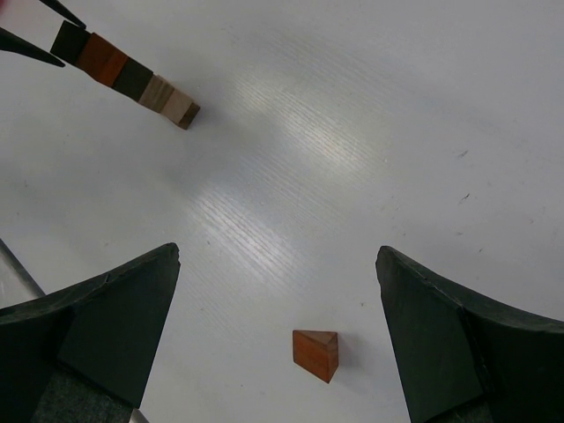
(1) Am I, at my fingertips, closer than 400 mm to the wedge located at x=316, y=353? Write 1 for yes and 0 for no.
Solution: 1
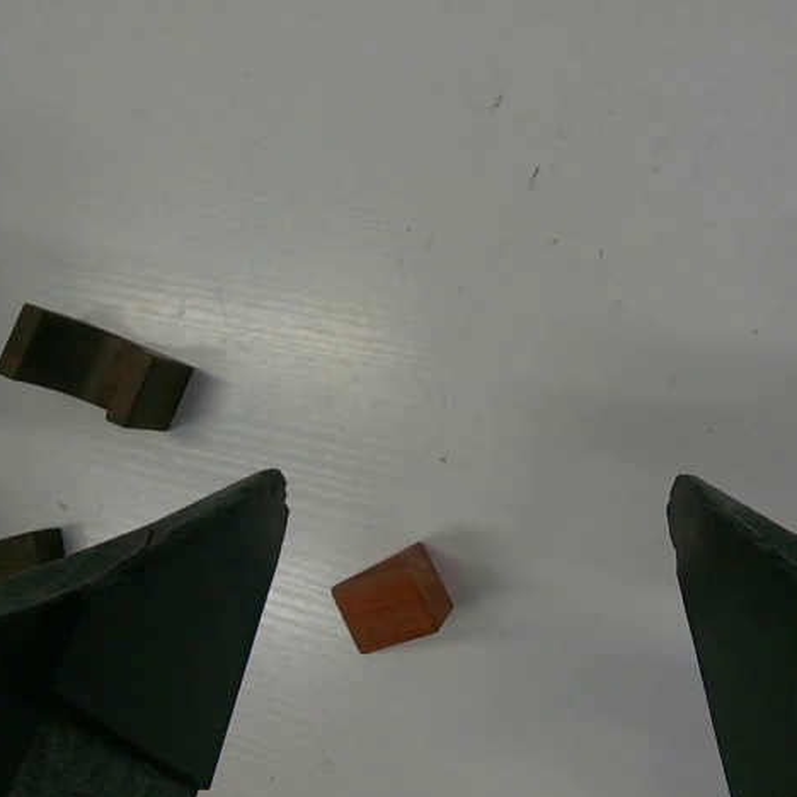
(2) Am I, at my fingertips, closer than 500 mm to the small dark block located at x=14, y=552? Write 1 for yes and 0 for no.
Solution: 1
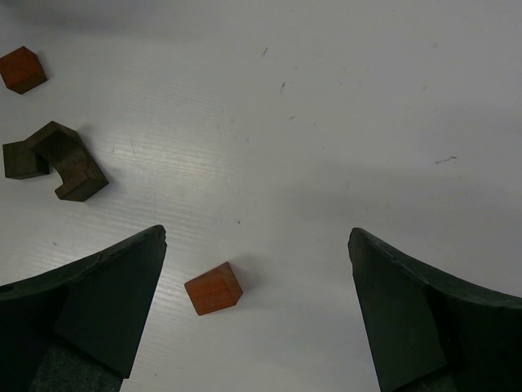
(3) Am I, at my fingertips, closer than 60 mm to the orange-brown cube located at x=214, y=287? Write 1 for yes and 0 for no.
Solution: 0
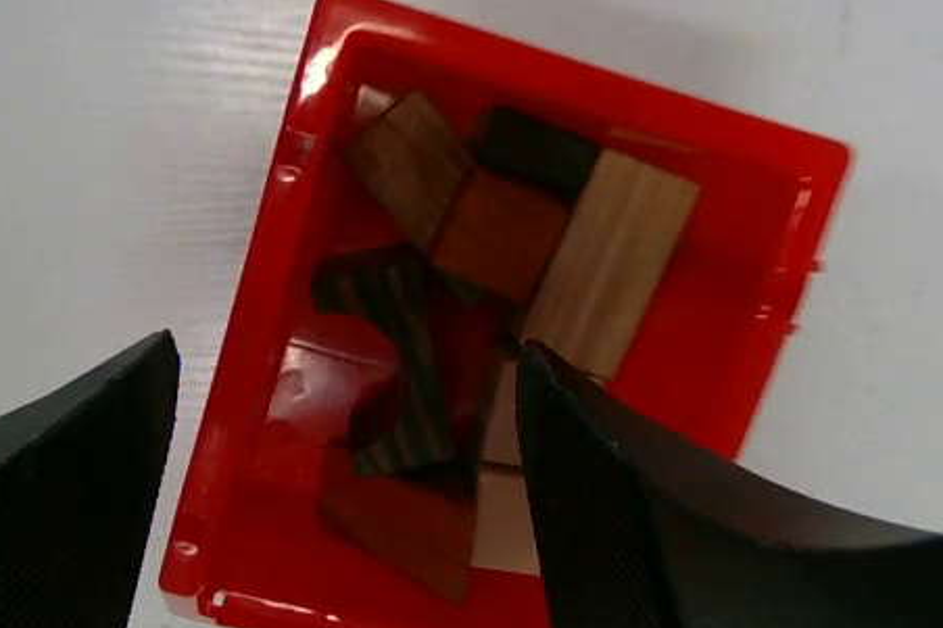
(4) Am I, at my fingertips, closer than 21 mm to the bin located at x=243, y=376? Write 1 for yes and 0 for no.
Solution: 0
